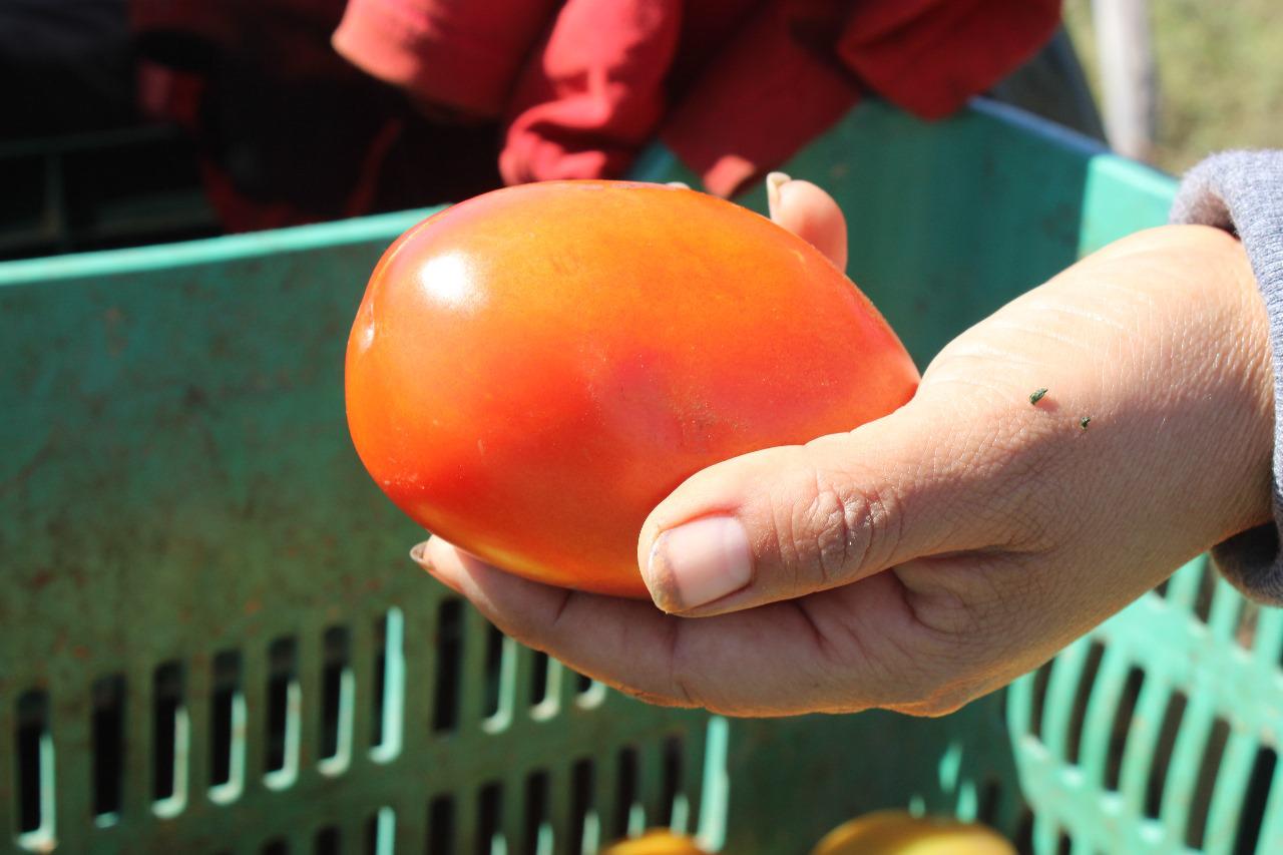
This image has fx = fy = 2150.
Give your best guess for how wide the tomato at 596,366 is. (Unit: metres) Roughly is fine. 0.06
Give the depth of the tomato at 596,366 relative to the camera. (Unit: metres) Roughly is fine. 0.30
